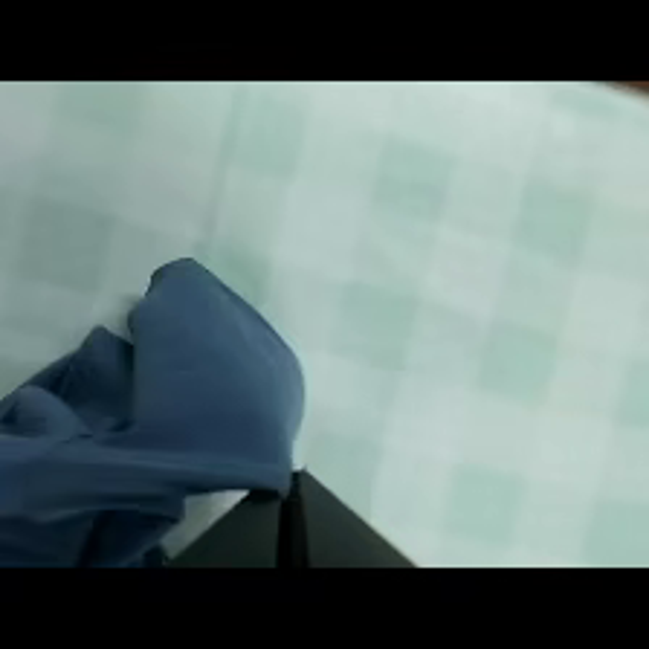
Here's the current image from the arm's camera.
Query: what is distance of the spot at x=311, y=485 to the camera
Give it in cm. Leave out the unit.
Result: 18.0
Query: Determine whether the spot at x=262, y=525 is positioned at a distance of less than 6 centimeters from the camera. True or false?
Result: False.
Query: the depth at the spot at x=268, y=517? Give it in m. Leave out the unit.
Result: 0.157
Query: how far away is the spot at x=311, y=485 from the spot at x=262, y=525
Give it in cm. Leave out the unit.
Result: 3.2
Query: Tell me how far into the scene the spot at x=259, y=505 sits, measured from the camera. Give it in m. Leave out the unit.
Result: 0.165
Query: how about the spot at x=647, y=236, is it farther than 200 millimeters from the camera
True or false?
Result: True.
